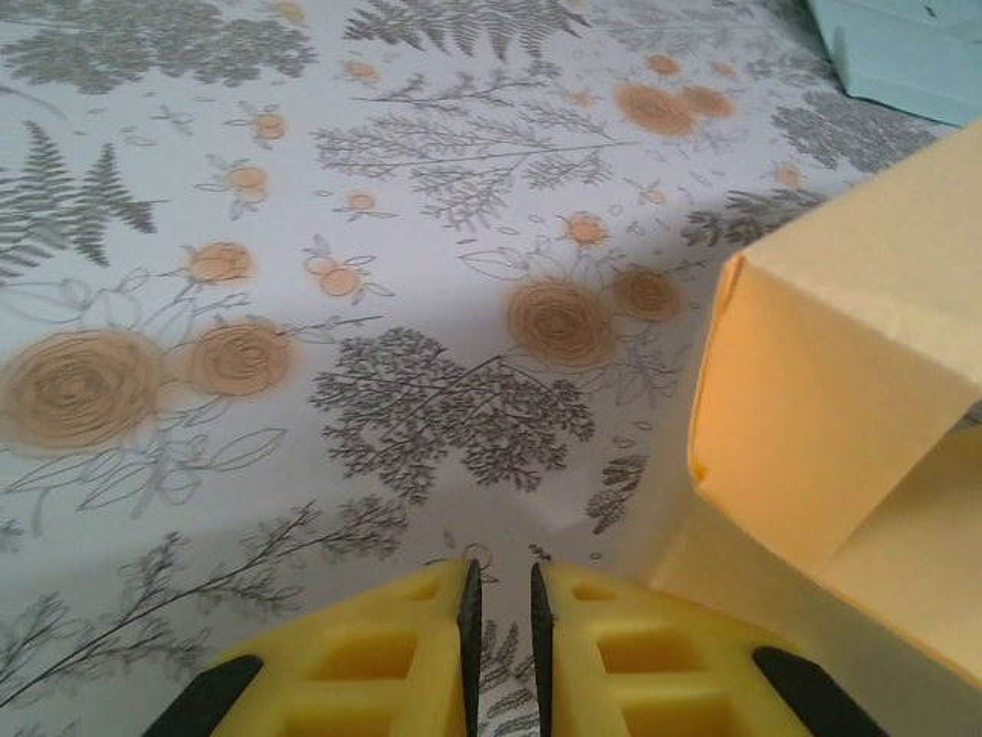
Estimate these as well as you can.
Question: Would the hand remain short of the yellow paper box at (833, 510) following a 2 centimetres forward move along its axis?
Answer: nope

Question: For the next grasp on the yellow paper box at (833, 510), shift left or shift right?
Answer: right

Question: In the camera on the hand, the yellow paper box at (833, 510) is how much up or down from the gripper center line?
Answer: up: 0.9 centimetres

